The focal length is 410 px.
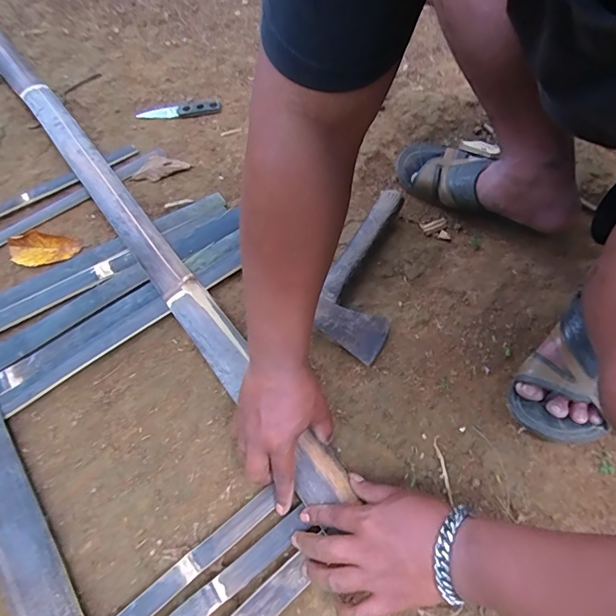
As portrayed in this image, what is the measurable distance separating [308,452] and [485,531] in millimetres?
191

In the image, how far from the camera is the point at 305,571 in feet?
1.32

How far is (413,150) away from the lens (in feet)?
2.28

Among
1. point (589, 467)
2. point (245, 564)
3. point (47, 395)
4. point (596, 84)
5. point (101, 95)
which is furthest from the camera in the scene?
point (101, 95)

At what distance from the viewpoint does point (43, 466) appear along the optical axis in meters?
0.47

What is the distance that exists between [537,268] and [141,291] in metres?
0.56

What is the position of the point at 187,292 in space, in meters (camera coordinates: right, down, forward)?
(-0.159, -0.020, 0.547)

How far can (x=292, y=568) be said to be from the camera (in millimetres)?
407

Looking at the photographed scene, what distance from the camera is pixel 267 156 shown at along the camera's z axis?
29.1 cm

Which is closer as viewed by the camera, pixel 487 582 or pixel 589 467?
pixel 487 582

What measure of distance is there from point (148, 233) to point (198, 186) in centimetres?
13.4

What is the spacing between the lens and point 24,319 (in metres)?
0.55

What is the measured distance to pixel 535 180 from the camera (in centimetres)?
52.9

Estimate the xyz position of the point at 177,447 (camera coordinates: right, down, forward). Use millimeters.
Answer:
(-152, 162, 481)

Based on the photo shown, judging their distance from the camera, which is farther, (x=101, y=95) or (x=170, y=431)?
(x=101, y=95)

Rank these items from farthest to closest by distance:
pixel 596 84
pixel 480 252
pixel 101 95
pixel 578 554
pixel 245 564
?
pixel 101 95, pixel 480 252, pixel 245 564, pixel 578 554, pixel 596 84

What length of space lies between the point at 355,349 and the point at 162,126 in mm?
556

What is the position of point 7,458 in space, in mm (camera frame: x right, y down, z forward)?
(-325, 163, 446)

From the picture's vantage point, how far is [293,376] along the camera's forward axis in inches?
15.95

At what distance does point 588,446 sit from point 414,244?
1.087 feet

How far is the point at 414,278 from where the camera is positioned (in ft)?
1.92

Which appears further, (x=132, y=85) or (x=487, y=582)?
(x=132, y=85)
